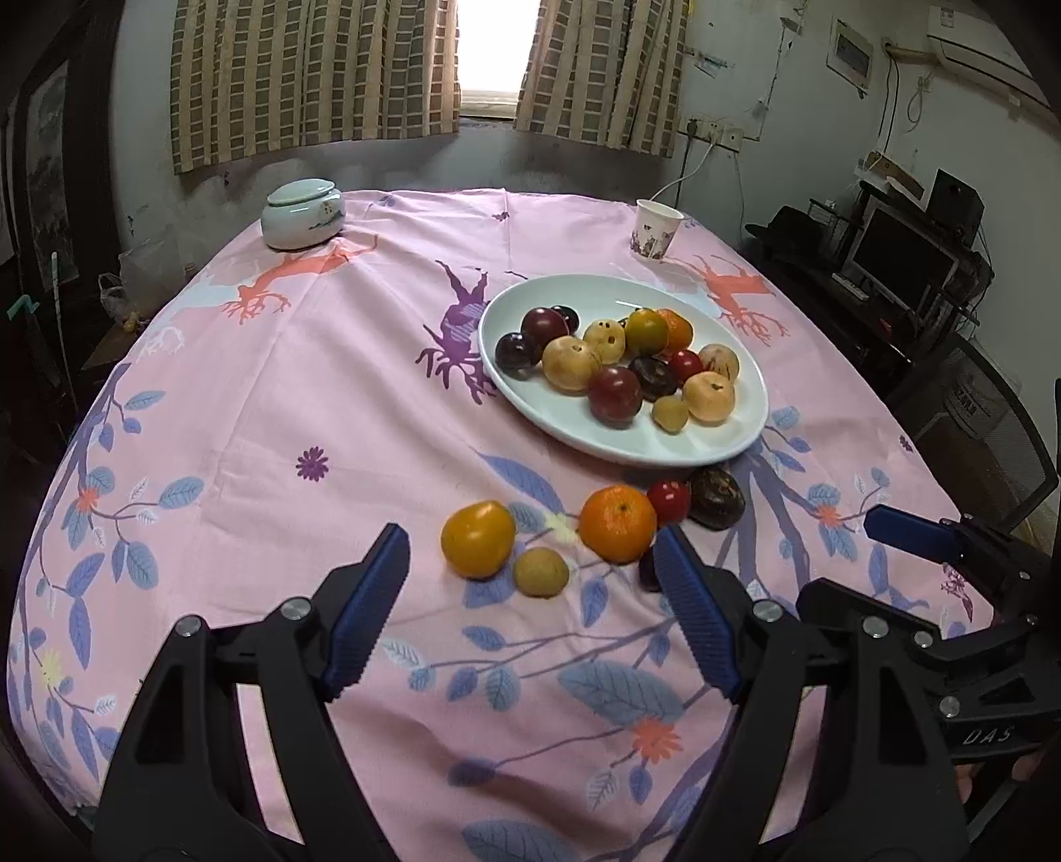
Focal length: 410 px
### Quick one: depth of the small yellow fruit located at [477, 534]?
20.0 cm

### Measure how far the white plate located at [617, 292] and the small yellow fruit located at [477, 534] are from each other.
31.7 cm

### How much jaw opening does the small yellow fruit located at [477, 534] require?
4.1 cm

